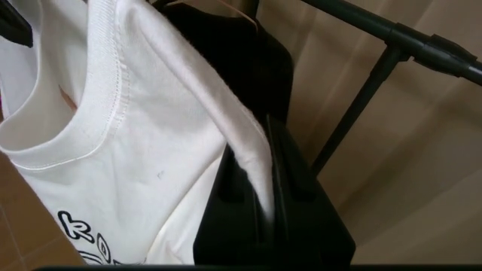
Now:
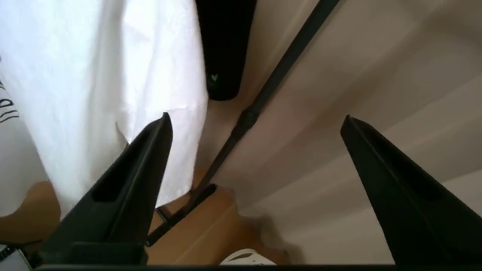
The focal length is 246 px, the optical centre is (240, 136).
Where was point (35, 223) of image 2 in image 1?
out of view
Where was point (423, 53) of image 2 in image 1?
[444, 134]
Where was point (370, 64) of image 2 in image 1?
[398, 144]
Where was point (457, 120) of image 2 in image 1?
out of view
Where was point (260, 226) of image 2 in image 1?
out of view
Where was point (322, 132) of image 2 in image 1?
[364, 206]
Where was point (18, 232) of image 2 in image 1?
out of view
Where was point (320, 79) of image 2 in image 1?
[353, 158]
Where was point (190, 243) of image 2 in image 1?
out of view
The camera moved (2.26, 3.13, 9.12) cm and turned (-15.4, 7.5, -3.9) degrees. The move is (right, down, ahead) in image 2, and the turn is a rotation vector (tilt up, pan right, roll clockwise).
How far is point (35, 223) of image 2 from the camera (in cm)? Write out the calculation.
Same point in image 1: out of view, so can't triangulate
Estimated depth ≈ 85.8 cm
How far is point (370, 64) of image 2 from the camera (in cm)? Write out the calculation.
Same point in image 1: (398, 144)
Lens distortion: small
With the camera's turn undone = (398, 144) rotated by (15.4, -7.5, 3.9) degrees = (360, 88)
Parallax in y = 88 − 64 = 24 px
Pixels from centre = 88 − 136 = -48 px
Depth = (focal length × move down − pixels from centre × move ahead) ÷ parallax = (246 × 3.13 − (-48) × 9.12) ÷ 24 = (769.98 − (-437.76)) ÷ 24 = 1207.74 ÷ 24 = 50.3 cm
